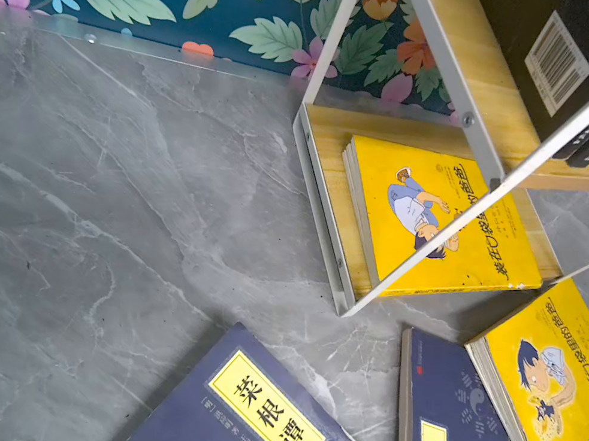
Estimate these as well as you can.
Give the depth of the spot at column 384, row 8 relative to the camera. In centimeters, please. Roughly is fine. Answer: The spot at column 384, row 8 sits about 46 cm away.
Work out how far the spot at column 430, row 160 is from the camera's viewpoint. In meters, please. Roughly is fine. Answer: Roughly 0.42 m from the viewpoint.
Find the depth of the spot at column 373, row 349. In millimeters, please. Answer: Maybe 352 mm.
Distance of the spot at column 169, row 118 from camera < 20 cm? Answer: no
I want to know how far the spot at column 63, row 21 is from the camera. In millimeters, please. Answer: About 432 mm.
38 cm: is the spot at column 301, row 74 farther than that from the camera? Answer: yes
